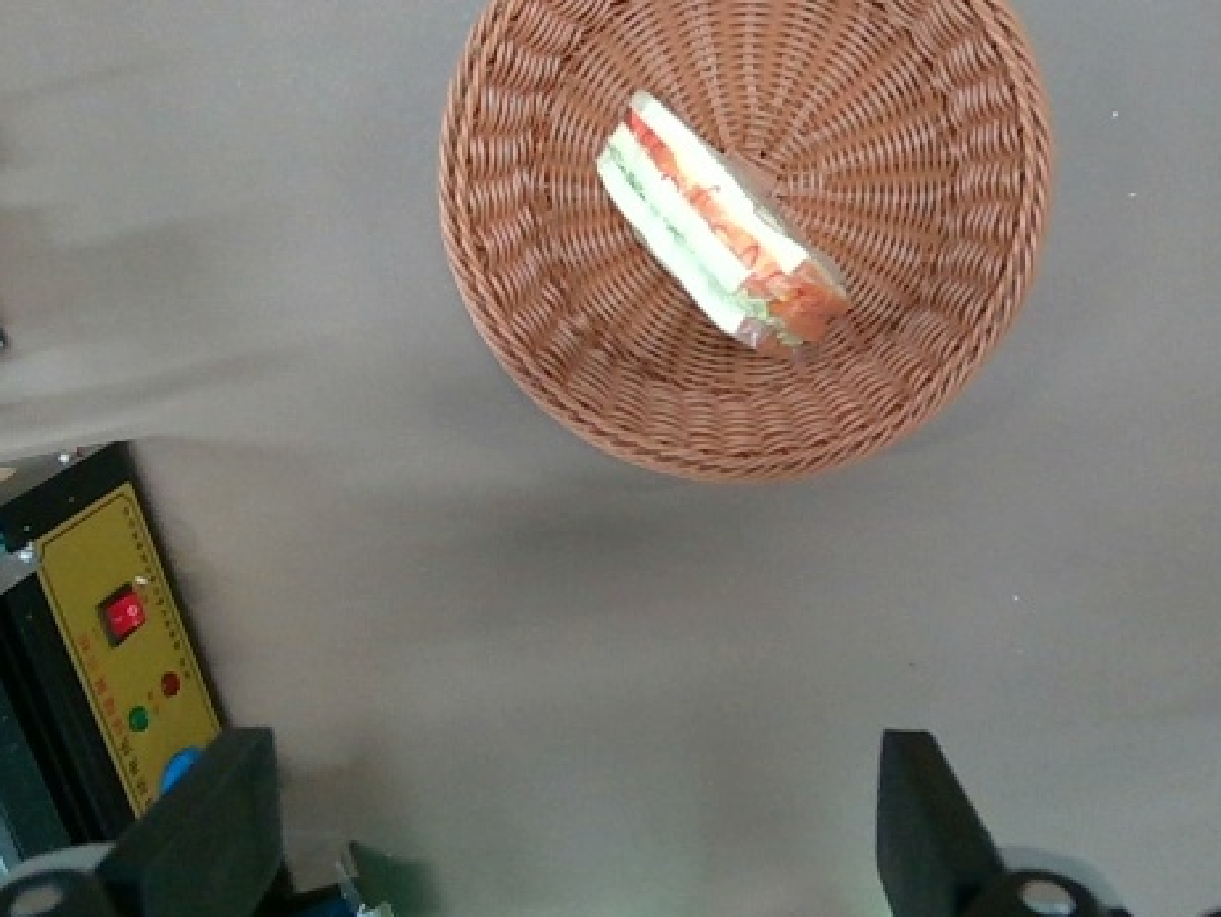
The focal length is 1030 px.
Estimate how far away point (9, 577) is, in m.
0.484
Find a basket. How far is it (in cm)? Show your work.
Pixel: (794, 6)
Opposite edges: (442, 169), (1050, 169)
Apparent size = 1050 − 442 = 608 px
Actual size ≈ 28.8 cm
Depth = focal length × actual size ÷ apparent size = 1030 × 28.8 ÷ 608 = 48.8 cm
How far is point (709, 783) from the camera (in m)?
0.646
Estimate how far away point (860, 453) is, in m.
0.523
